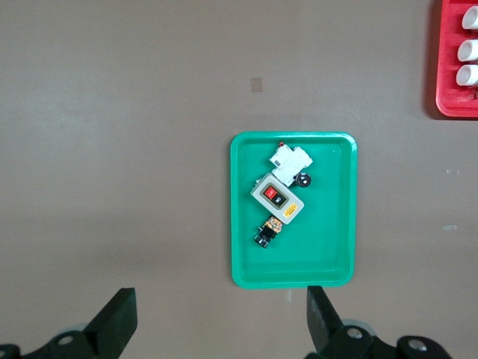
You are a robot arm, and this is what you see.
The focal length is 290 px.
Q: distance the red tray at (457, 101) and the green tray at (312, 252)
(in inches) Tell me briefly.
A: Somewhere around 17.8 in.
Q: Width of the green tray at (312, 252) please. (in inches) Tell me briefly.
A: That'd be about 10.3 in.
